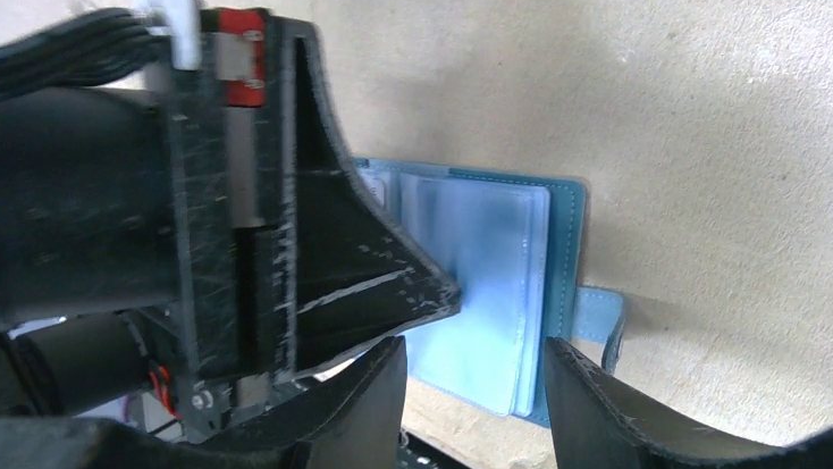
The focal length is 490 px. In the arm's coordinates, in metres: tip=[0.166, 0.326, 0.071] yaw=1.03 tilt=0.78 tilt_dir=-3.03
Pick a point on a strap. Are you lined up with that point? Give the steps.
Strap: at (602, 304)
Where the gripper would land if lowered vertically: (542, 308)
Error right in the picture ~ 0.021 m
Error up in the picture ~ 0.003 m
Picture right, in the arm's axes = (cos(yaw), sin(yaw)) = (cos(1.03), sin(1.03)) = (0.515, 0.857)
Picture up, in the arm's axes = (-sin(yaw), cos(yaw)) = (-0.857, 0.515)
Move = error right * picture right + error up * picture up = 0.021 * (0.515, 0.857) + 0.003 * (-0.857, 0.515) = (0.008, 0.020) m
New position = tip + move = (0.166, 0.326) + (0.008, 0.020) = (0.174, 0.346) m
Length of the move = sqrt(0.008**2 + 0.020**2) = 0.022 m
Lined up (within 0.02 m)? 0.022 >= 0.02, so no
